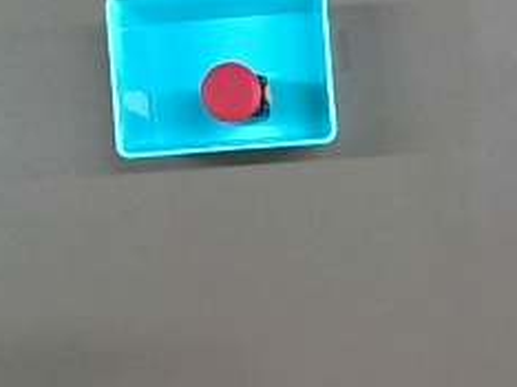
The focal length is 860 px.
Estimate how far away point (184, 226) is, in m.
0.62
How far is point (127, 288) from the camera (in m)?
0.63
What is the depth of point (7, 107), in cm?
62.6
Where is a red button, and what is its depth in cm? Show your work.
Pixel: (230, 87)
Edge pixels: (202, 92), (261, 92)
Size in the image = 261 - 202 = 59 px
Actual size ≈ 3.8 cm
Depth = focal length · actual size / size in the image = 860 · 3.8 / 59 = 55.4 cm
